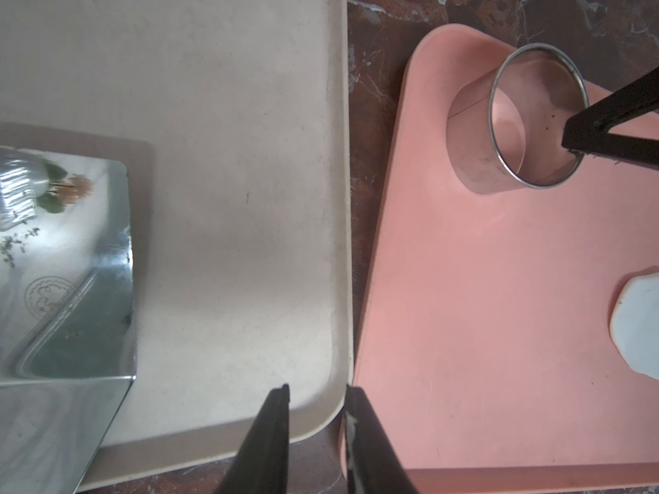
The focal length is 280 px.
fingertip proximity the pink tray @ (479, 341) or the beige tray @ (222, 214) = The beige tray.
the steel scraper blade @ (41, 264) lateral position vs fingertips = Left 118mm.
wrist-cam vertical offset from the gripper axis to the steel scraper blade @ (41, 264) = Up 27mm.
end effector to the steel scraper blade @ (41, 264) axial = 41mm.
